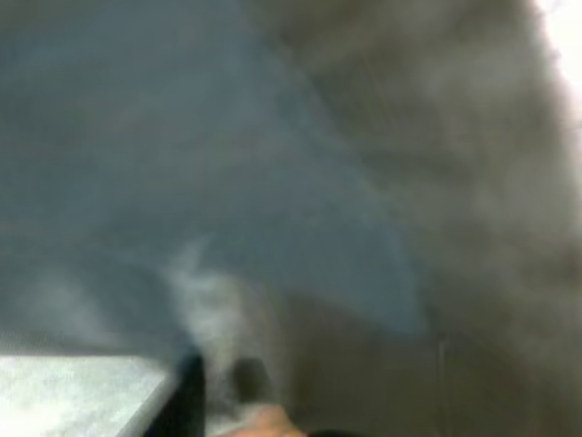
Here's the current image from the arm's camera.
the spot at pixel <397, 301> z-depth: 8 centimeters
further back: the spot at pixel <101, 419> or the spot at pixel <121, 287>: the spot at pixel <101, 419>
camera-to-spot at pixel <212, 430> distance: 11 centimeters
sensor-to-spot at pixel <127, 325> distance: 8 centimeters
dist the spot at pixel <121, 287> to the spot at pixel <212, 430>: 6 centimeters
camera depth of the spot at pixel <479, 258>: 7 centimeters
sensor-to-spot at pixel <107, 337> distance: 8 centimeters
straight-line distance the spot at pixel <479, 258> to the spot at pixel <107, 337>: 6 centimeters
